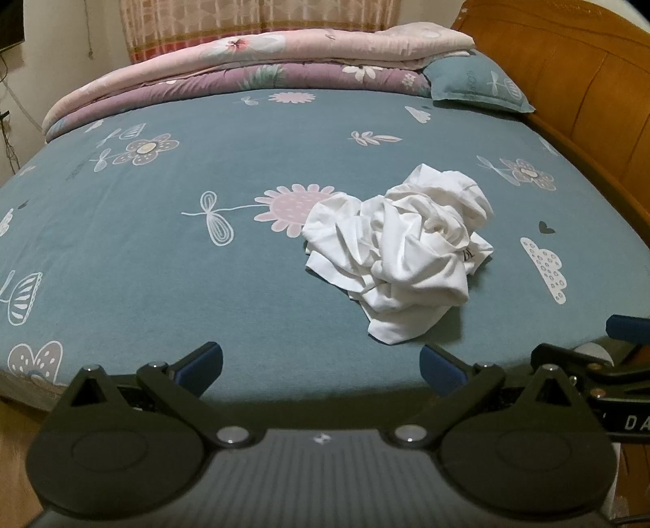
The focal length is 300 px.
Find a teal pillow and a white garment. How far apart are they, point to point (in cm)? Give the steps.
Teal pillow: at (479, 83), depth ≈ 86.7 cm
White garment: at (400, 252), depth ≈ 28.3 cm
Offset across the image ≈ 86.3 cm
Depth offset = 86.7 - 28.3 = 58.4 cm
Distance = √(offset across the image² + depth offset²) = √(86.3² + 58.4²) = 104.2 cm
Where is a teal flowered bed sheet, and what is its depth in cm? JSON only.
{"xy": [228, 293], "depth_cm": 34.2}
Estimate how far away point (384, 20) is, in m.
2.241
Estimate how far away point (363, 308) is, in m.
0.335
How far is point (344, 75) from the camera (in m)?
0.949
